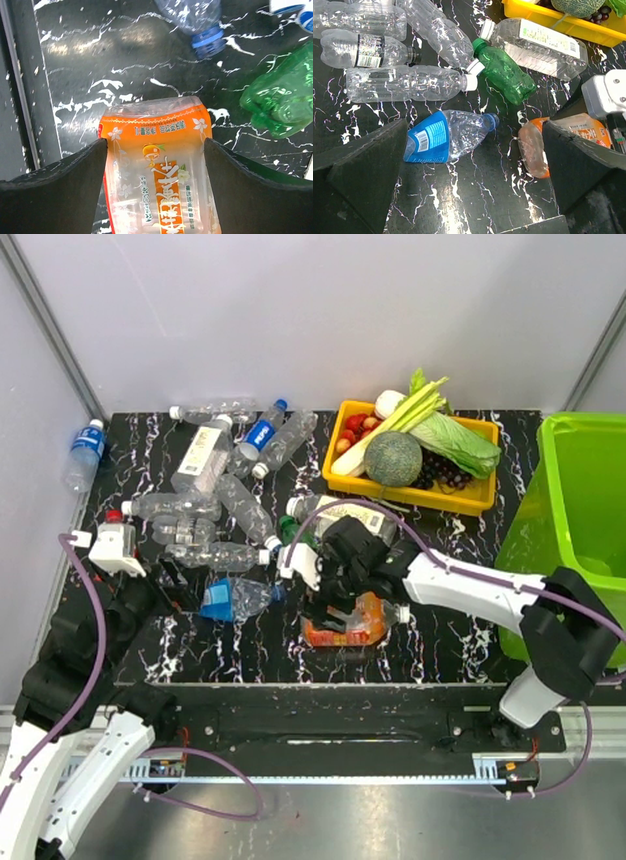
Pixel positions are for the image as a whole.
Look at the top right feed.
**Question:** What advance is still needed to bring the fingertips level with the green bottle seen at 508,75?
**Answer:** ~0.228 metres

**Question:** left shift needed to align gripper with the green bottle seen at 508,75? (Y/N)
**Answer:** N

